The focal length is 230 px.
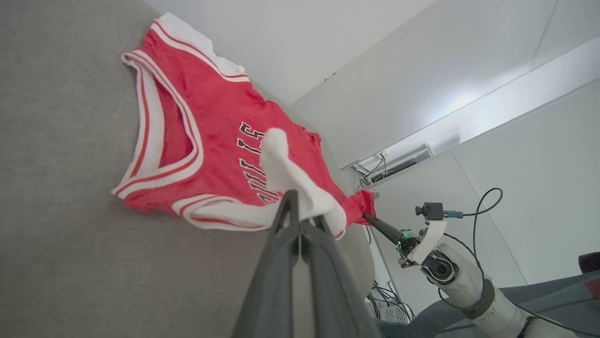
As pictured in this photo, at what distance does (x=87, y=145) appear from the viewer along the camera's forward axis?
16.7 cm

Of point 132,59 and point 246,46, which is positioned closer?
point 132,59

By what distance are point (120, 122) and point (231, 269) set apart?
0.552 feet

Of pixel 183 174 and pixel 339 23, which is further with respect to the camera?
pixel 339 23

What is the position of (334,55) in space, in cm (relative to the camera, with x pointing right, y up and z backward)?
(11.1, 33.1, -72.8)

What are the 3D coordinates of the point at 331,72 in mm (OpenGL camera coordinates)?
(108, 297, -784)

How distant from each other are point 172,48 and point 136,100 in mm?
111

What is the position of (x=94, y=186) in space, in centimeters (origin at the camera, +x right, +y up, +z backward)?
(-14.7, -1.9, -16.1)

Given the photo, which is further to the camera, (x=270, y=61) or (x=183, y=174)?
(x=270, y=61)

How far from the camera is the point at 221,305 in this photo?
0.211 metres

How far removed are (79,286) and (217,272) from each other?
4.05 inches

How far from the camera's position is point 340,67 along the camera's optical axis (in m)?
0.768

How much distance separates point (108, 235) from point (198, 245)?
0.071 metres

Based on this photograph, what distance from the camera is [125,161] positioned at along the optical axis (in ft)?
0.607

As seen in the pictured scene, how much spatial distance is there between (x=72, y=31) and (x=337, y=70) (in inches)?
27.29

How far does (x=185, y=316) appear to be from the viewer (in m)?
0.184

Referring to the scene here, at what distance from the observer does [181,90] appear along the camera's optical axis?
269 millimetres

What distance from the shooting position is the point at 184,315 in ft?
0.602

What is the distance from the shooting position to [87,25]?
0.680 ft

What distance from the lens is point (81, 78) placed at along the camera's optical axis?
0.600ft

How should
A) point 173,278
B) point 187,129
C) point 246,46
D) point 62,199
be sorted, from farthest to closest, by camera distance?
point 246,46, point 187,129, point 173,278, point 62,199

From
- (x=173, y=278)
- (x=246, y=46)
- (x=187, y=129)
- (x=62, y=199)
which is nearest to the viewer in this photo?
(x=62, y=199)

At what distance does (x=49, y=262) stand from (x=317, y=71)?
2.489ft
